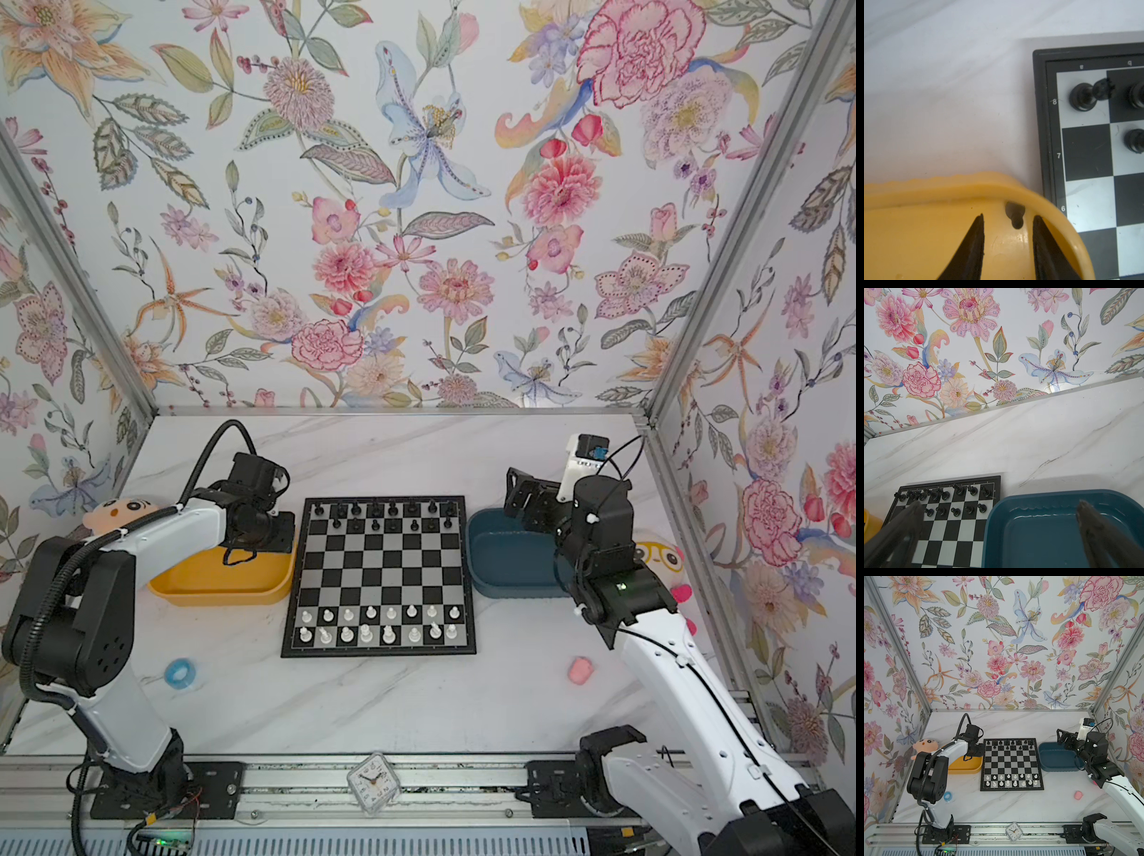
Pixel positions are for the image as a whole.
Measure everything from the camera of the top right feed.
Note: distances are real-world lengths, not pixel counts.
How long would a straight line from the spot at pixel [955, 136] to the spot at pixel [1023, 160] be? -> 5.8 centimetres
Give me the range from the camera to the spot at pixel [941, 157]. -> 12.7 centimetres
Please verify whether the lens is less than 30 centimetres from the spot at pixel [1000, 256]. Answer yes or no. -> yes
